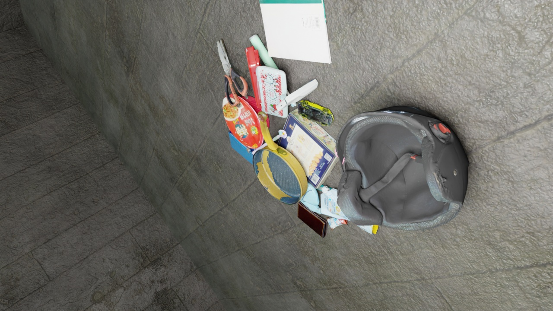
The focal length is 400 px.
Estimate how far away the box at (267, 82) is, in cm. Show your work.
Edges: (252, 46), (267, 114)
Physical size across the view ≈ 19.0 cm
Size in pixels = √((267 − 252)² + (114 − 46)²) = 70 px
Depth = focal length × physical size ÷ size in pixels = 400 × 19.0 ÷ 70 = 108.6 cm
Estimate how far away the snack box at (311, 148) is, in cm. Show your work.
Edges: (284, 125), (332, 170)
Physical size across the view ≈ 18.9 cm
Size in pixels = √((332 − 284)² + (170 − 125)²) = 66 px
Depth = focal length × physical size ÷ size in pixels = 400 × 18.9 ÷ 66 = 114.5 cm
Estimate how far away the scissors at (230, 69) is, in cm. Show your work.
Edges: (221, 38), (233, 104)
Physical size across the view ≈ 20.0 cm
Size in pixels = √((233 − 221)² + (104 − 38)²) = 67 px
Depth = focal length × physical size ÷ size in pixels = 400 × 20.0 ÷ 67 = 119.4 cm
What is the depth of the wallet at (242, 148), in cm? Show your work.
Edges: (229, 132), (252, 164)
Physical size across the view ≈ 14.1 cm
Size in pixels = √((252 − 229)² + (164 − 132)²) = 39 px
Depth = focal length × physical size ÷ size in pixels = 400 × 14.1 ÷ 39 = 144.6 cm
